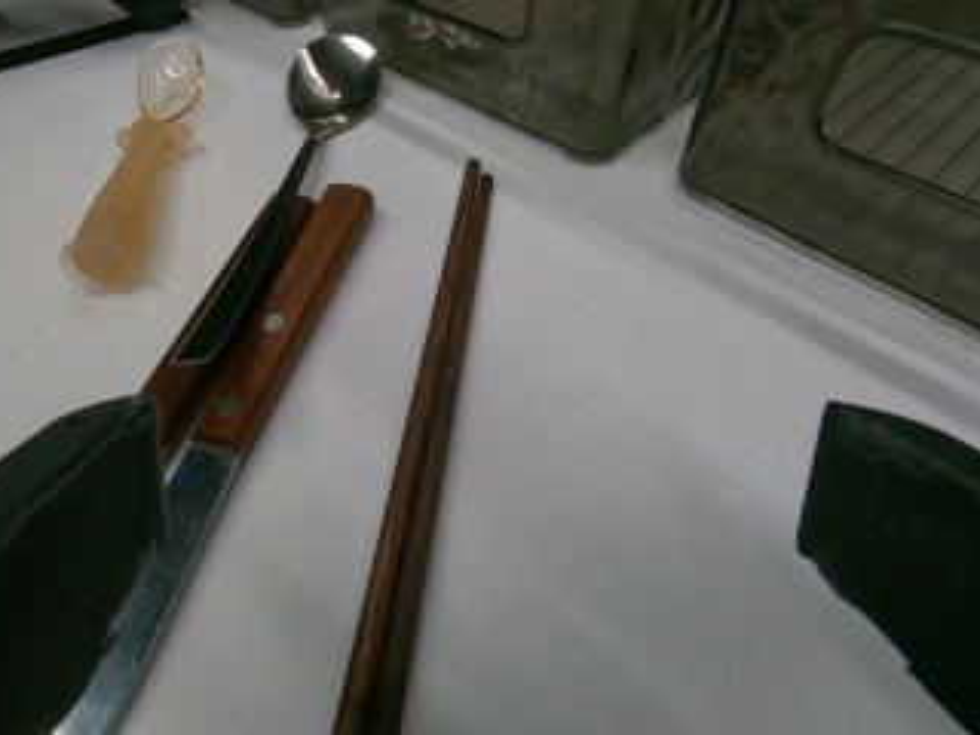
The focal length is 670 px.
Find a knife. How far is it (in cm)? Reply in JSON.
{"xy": [267, 347], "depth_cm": 17.0}
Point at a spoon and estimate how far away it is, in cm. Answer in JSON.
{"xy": [105, 255], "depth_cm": 19.3}
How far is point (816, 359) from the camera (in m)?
0.17
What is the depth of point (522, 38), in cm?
21.7
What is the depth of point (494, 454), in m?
0.16
